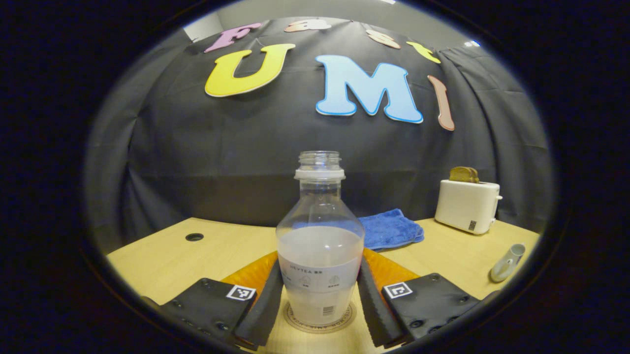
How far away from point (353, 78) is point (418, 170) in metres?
0.424

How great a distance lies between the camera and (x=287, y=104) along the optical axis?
42.4cm

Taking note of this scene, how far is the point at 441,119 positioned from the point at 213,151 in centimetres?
86.4

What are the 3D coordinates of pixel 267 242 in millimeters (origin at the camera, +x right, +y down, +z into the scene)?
(-122, 183, 363)

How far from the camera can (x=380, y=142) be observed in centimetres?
44.2

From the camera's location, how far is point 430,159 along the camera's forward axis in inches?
17.87

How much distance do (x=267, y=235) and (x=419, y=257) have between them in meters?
0.394

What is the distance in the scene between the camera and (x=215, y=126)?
41.7 centimetres

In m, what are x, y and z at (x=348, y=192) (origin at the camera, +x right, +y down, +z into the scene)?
(0.096, 0.045, 0.452)

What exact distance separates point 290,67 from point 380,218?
652 millimetres

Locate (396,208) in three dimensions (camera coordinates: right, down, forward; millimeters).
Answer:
(269, 108, 466)

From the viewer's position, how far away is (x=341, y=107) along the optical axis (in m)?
0.429

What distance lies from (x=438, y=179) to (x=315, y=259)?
0.602m

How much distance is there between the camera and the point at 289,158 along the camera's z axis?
1.429ft

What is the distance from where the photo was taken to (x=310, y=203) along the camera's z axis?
0.338 feet

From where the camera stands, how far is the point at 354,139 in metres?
0.439

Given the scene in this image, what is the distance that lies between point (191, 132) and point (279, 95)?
0.353m

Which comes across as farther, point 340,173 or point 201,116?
point 201,116

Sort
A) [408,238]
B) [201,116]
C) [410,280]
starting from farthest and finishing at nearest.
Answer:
[201,116] → [408,238] → [410,280]

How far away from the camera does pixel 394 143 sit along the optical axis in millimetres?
444

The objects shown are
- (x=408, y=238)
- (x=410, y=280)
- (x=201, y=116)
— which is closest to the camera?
(x=410, y=280)

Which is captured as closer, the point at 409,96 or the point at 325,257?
the point at 325,257

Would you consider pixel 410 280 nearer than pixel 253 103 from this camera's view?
Yes
